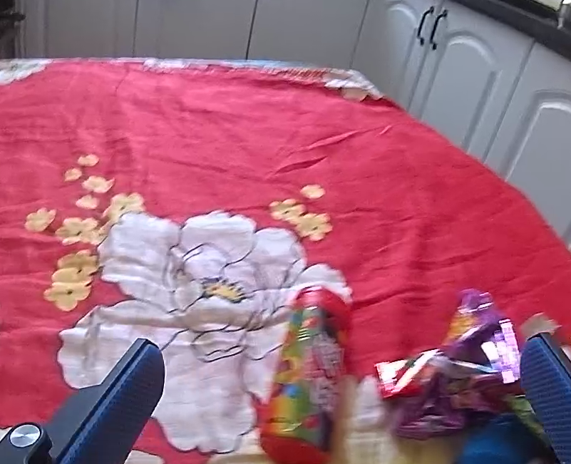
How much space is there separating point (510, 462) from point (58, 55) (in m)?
1.613

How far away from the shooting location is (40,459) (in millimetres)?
65

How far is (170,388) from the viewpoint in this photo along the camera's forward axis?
0.197 meters

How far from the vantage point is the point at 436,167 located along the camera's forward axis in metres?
0.419

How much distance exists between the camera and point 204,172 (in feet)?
1.133

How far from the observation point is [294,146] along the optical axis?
16.09 inches

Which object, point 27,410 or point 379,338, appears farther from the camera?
point 379,338

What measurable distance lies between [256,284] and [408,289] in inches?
3.91

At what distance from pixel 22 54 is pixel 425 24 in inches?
52.32

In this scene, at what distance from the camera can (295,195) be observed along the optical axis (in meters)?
0.345

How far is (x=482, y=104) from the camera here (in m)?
0.982

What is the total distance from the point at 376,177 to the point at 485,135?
0.745m

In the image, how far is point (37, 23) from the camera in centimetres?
119.8

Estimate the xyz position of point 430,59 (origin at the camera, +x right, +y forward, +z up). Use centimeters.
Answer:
(41.8, 117.1, 51.0)

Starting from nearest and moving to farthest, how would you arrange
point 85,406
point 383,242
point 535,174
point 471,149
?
point 85,406
point 383,242
point 535,174
point 471,149

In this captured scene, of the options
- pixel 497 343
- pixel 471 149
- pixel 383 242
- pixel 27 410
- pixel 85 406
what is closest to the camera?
pixel 85 406

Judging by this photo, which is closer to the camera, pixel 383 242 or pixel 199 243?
pixel 199 243

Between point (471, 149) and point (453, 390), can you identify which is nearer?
point (453, 390)

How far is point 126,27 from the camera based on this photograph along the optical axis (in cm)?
130.9

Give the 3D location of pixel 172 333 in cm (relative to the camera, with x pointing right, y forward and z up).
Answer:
(-6.0, 22.2, -5.3)

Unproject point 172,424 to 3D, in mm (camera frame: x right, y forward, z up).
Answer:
(-53, 182, -87)

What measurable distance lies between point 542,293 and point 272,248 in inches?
8.33

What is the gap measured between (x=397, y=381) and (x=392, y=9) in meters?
1.432
